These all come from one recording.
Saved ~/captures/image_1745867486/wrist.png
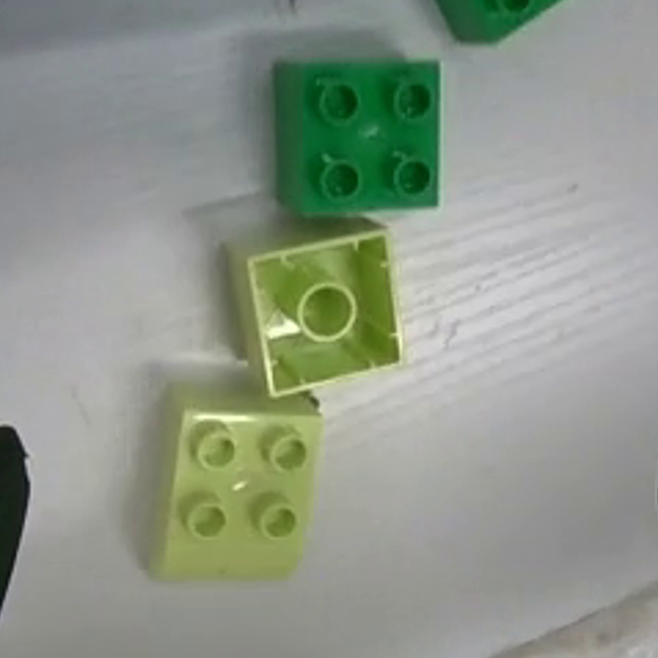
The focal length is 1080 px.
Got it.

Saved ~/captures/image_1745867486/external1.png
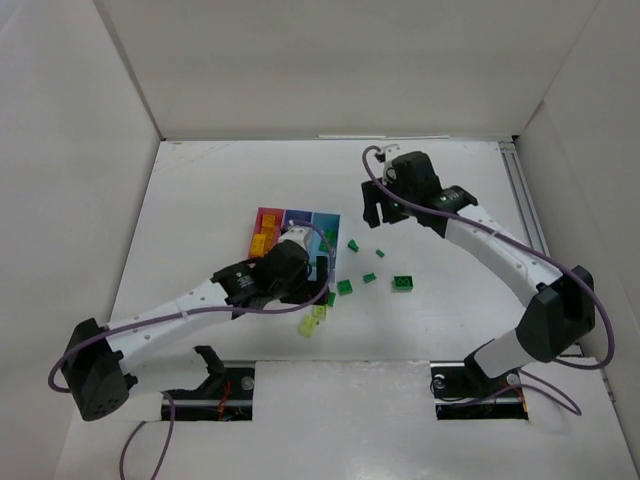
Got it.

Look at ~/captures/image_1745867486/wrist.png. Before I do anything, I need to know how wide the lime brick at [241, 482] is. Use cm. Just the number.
3.4
